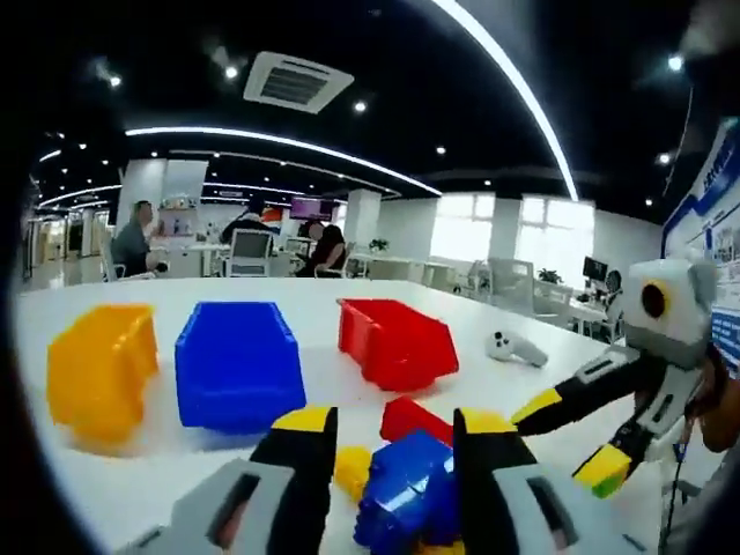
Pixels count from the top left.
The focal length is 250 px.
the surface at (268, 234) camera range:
2.28m.
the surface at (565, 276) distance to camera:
3.66m.
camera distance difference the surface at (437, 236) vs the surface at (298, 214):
2.42m.
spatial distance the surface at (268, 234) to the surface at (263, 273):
0.43m.
